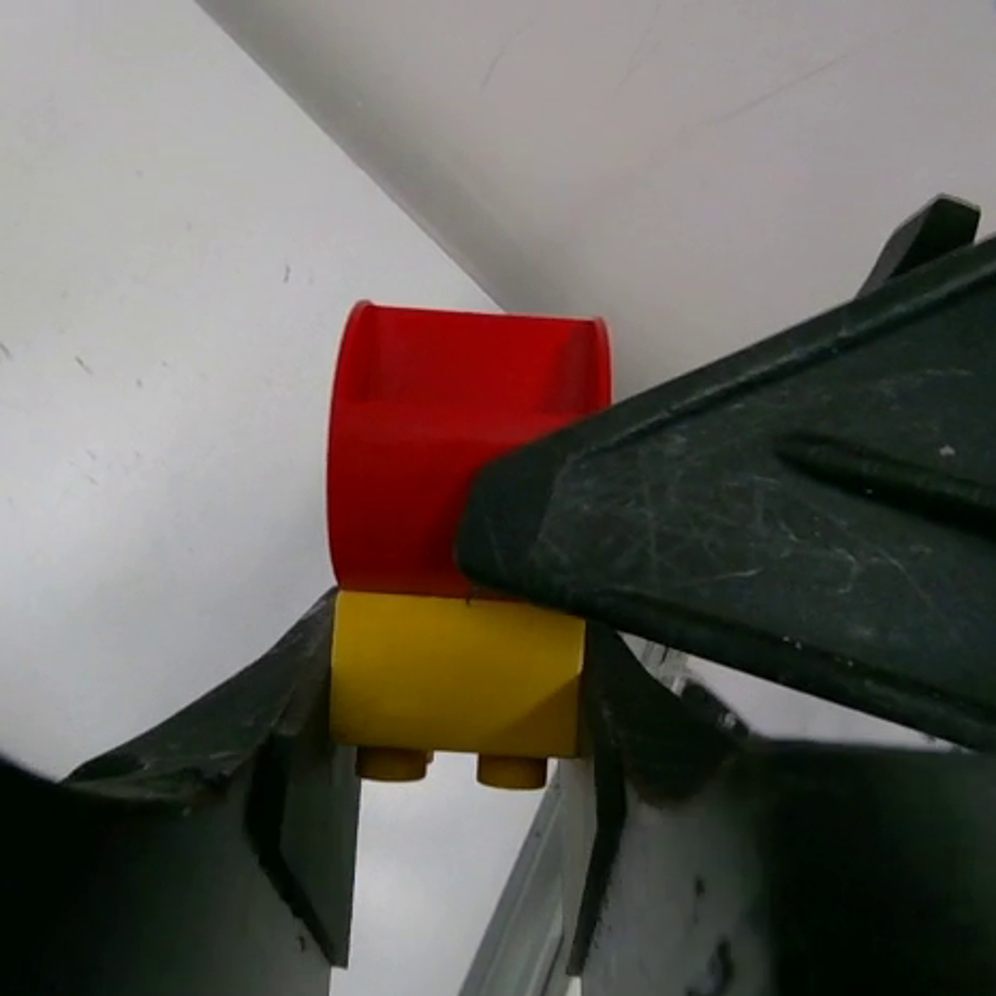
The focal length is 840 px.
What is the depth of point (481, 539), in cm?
9.0
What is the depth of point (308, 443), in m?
0.514
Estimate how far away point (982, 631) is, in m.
0.086
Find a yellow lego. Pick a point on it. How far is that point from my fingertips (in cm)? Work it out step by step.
Where the fingertips would meet: pixel (465, 614), depth ≈ 14.9 cm
Yellow lego: pixel (437, 674), depth ≈ 11.0 cm
Forward = object depth − fingertip depth = 11.0 − 14.9 = -3.9 cm
Right of the fingertips ≈ -0.2 cm
Down from the fingertips ≈ 0.4 cm
Distance = √(forward² + right² + down²) = √((-3.9)² + (-0.2)² + 0.4²) = 3.9 cm
